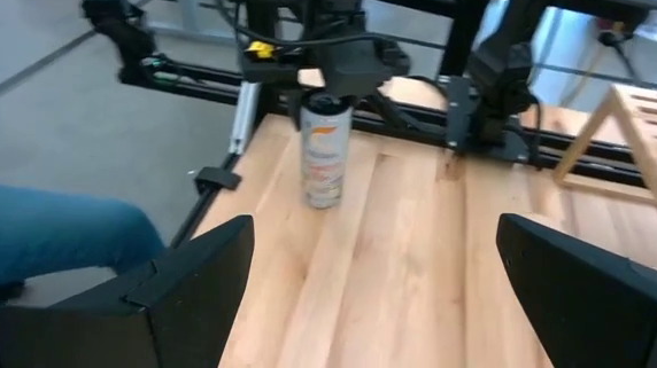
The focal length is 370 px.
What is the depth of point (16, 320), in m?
0.04
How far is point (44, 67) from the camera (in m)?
1.99
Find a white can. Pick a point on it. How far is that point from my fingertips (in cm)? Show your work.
Where the fingertips would meet: at (380, 226), depth: about 10.9 cm
White can: at (323, 156), depth: about 44.1 cm
Forward = object depth - fingertip depth = 44.1 - 10.9 = 33.2 cm
Right of the fingertips: about -3.5 cm
Down from the fingertips: about -2.6 cm
Straight-line distance = sqrt(forward^2 + right^2 + down^2) = sqrt(33.2^2 + (-3.5)^2 + (-2.6)^2) = 33.5 cm
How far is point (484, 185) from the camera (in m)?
0.55
